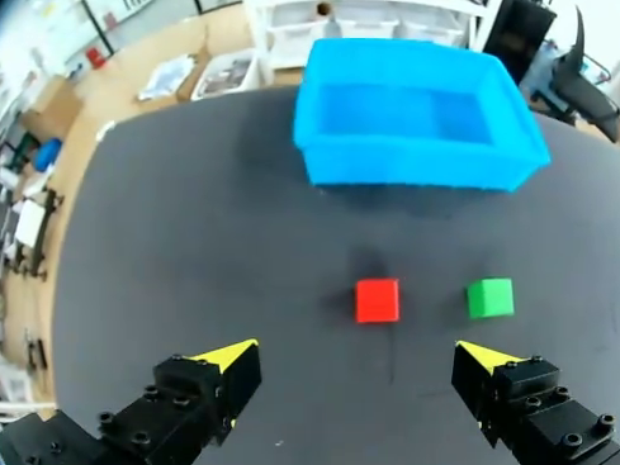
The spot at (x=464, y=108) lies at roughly 274 mm from the camera.
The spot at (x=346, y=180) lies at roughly 249 mm from the camera.
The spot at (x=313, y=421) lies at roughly 183 mm from the camera.
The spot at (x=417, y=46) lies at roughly 234 mm from the camera.
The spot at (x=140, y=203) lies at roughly 282 mm from the camera.
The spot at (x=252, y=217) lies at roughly 254 mm from the camera.
